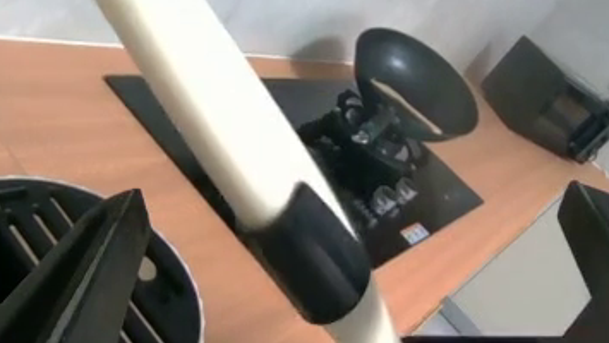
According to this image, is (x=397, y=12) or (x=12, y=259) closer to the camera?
(x=12, y=259)

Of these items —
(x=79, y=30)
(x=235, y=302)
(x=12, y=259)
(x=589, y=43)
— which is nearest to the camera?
(x=12, y=259)

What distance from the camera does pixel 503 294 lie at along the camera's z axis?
152.1 cm

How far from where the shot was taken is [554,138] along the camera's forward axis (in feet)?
5.234

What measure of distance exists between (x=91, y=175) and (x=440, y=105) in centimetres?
67.6

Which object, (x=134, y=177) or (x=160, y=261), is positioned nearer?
(x=160, y=261)

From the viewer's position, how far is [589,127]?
159.9cm

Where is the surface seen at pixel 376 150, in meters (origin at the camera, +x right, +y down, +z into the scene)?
(0.108, -0.031, 0.842)

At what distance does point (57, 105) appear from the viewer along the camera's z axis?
63.0 cm

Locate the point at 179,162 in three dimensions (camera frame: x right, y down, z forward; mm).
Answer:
(-144, -10, 654)

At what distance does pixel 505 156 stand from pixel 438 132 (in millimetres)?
484

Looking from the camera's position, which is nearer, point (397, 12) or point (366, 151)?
point (366, 151)

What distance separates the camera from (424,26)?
1.294m

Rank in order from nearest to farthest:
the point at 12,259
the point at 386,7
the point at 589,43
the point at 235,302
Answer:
the point at 12,259, the point at 235,302, the point at 386,7, the point at 589,43

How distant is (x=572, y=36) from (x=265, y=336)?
163.2cm

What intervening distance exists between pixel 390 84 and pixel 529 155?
0.592 metres

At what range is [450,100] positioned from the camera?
1050 millimetres

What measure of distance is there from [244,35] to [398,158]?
31.0cm

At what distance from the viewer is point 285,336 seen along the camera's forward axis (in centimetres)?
55.3

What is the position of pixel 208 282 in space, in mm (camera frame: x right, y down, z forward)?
(-95, 110, 551)

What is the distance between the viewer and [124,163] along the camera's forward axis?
0.613 metres

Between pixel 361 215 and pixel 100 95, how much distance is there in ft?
1.174

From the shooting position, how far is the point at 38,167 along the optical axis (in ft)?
1.818
